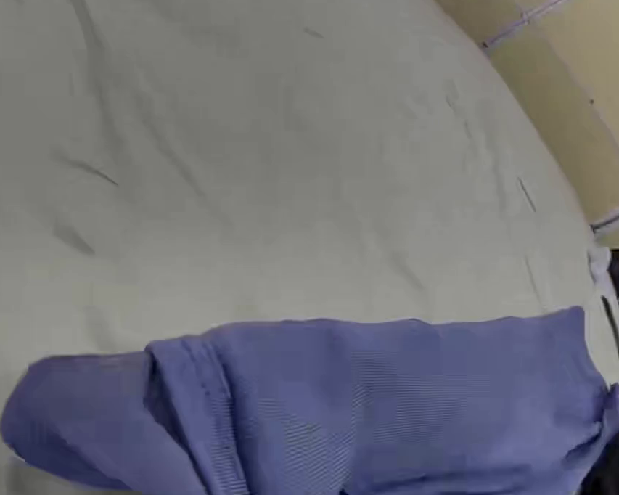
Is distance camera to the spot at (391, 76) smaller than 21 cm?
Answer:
No.
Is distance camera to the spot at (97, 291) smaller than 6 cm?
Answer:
No.
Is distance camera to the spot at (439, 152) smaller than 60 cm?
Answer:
Yes.
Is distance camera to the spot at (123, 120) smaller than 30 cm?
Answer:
Yes.
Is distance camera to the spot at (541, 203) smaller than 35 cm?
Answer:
No.
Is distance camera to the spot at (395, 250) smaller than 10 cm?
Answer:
No.
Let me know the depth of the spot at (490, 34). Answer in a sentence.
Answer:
In camera coordinates, the spot at (490, 34) has a depth of 173.6 cm.
